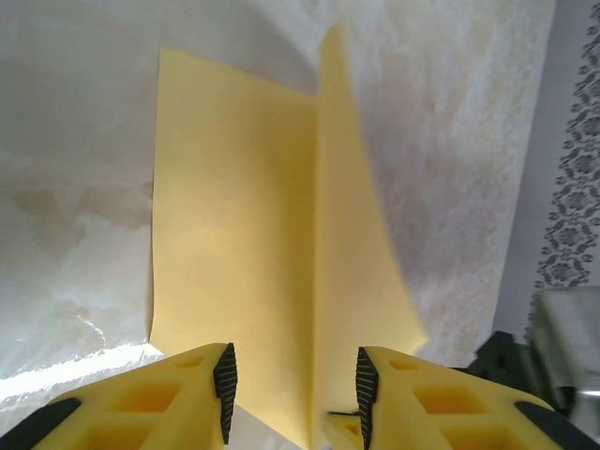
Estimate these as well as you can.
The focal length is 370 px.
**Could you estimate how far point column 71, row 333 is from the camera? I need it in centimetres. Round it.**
12 centimetres

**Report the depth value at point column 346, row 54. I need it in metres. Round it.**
0.19 metres

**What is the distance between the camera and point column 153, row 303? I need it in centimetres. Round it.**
14 centimetres

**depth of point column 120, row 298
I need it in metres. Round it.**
0.13 metres

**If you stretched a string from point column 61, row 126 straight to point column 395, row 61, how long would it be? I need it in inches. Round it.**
8 inches

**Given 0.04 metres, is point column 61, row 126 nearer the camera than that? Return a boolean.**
false

